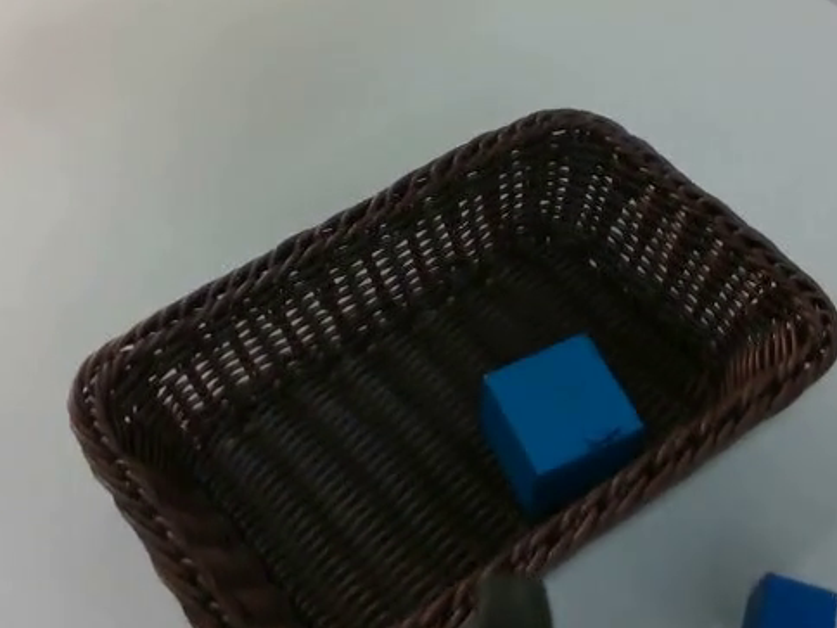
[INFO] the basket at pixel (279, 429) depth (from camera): 19.3 inches
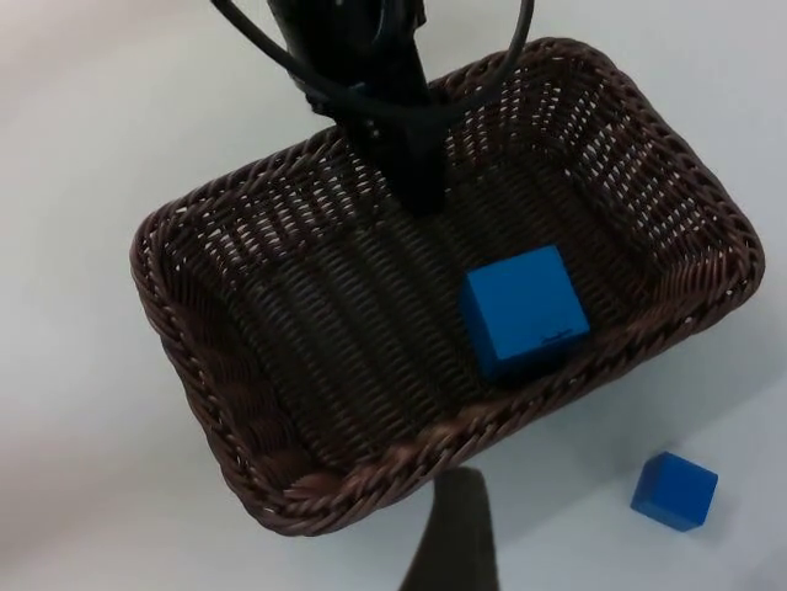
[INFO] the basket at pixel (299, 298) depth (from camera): 17.3 inches
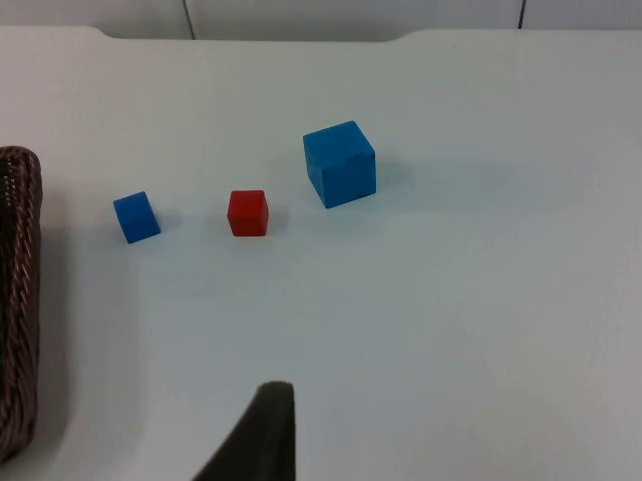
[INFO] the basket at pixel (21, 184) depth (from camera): 19.4 inches
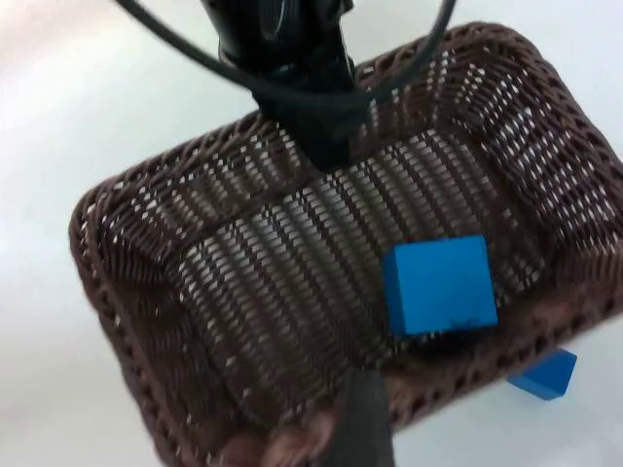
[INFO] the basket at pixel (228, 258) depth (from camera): 16.6 inches
